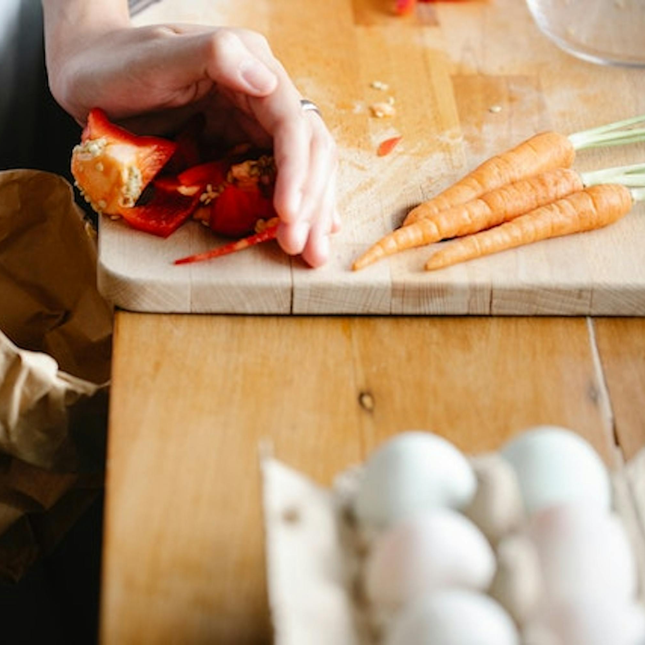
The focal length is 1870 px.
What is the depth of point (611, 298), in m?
0.862
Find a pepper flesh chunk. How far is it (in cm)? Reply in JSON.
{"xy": [116, 163], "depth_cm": 87.6}
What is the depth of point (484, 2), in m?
1.078
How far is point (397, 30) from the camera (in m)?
1.046
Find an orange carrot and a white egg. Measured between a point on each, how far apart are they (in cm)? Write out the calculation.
Orange carrot: at (477, 213), depth ≈ 89.0 cm
White egg: at (427, 558), depth ≈ 65.0 cm
Gap in the image plane ≈ 14.4 cm
Depth gap = 89.0 - 65.0 = 24.0 cm
Straight-line distance = √(gap in the image plane² + depth gap²) = √(14.4² + 24.0²) = 28.0 cm
